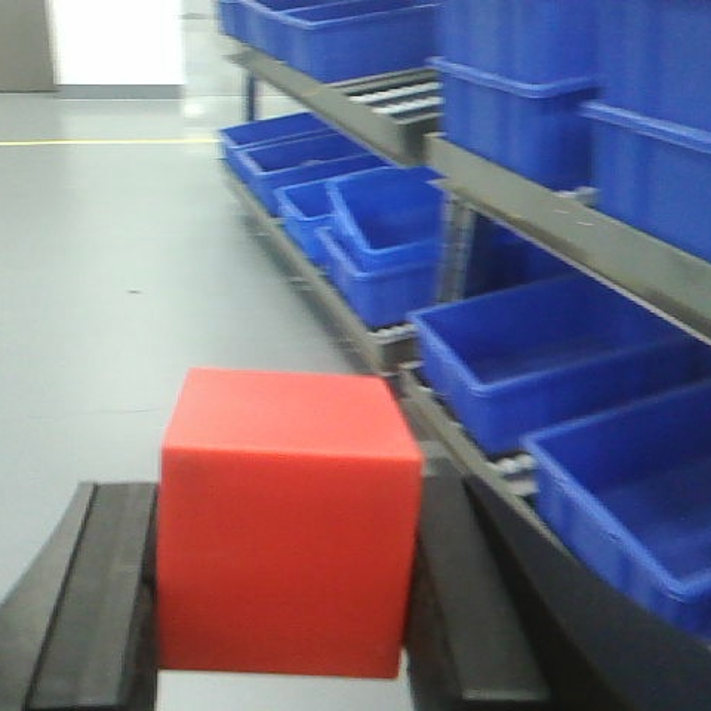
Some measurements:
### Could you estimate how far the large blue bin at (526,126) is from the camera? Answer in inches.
44.5 in.

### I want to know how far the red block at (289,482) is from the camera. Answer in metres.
0.105 m.

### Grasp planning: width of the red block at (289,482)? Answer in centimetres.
3.7 cm.

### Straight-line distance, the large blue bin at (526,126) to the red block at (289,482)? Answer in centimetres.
114.3 cm.

